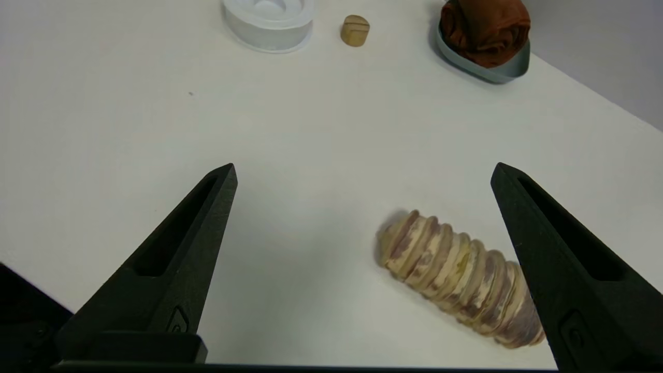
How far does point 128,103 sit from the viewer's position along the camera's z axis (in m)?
0.309

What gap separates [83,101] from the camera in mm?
299

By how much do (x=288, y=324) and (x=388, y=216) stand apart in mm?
132

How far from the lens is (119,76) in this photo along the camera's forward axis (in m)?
0.319

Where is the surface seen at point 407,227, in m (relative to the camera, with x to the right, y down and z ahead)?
(0.059, 0.032, 0.274)

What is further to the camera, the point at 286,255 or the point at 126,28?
the point at 126,28

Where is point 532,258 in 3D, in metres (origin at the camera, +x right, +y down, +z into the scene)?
(0.054, 0.019, 0.091)

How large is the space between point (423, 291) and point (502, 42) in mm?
321

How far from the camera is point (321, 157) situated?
1.084ft

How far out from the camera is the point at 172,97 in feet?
1.057

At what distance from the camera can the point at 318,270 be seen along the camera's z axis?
0.921ft

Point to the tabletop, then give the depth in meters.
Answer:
(130, 104), 0.309 meters

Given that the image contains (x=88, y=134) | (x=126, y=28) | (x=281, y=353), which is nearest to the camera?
(x=281, y=353)

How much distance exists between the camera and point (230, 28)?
1.226 feet

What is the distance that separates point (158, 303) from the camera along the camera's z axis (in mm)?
66

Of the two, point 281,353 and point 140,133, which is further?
point 140,133

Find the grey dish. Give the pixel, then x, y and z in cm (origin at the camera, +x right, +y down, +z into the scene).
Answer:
(498,72), at (21.2, -15.0, 43.3)

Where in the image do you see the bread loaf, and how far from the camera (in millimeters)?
(461,277), 262 millimeters

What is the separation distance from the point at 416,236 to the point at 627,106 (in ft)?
1.467

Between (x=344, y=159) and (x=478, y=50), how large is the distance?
239 mm

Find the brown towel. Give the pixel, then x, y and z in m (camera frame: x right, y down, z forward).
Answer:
[485, 28], at (0.177, -0.188, 0.391)
